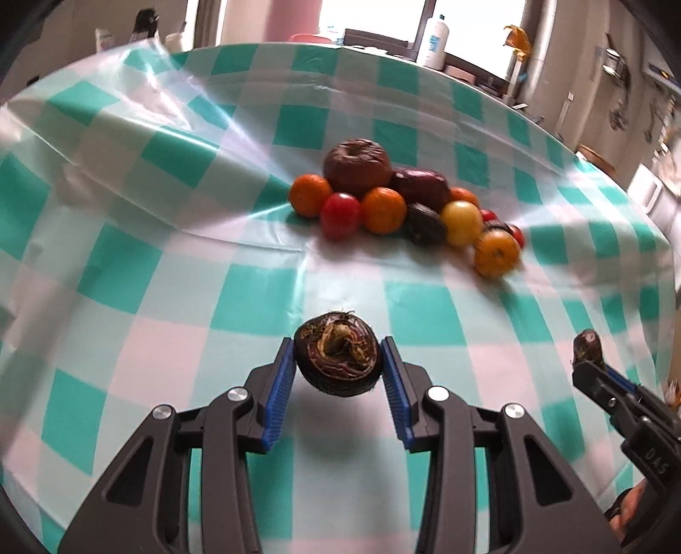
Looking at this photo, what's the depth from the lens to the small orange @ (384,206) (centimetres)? around 21.2 cm
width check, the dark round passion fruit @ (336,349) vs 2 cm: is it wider yes
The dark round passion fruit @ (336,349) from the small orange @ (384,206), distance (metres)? around 0.144 m
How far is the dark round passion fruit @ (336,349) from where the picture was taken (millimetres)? around 107 mm
